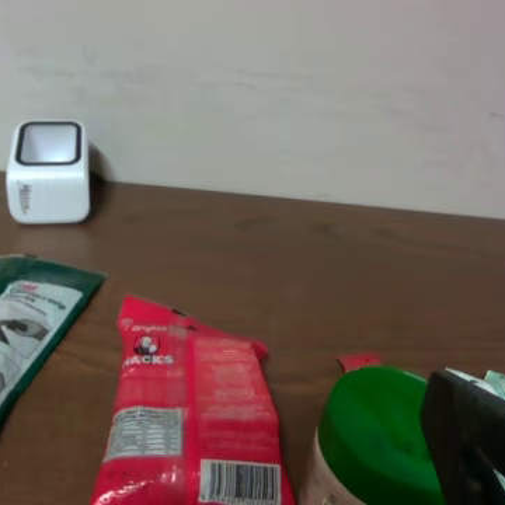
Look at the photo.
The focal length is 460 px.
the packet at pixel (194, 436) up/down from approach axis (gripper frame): down by 12 centimeters
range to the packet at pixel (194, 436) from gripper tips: 16 centimeters
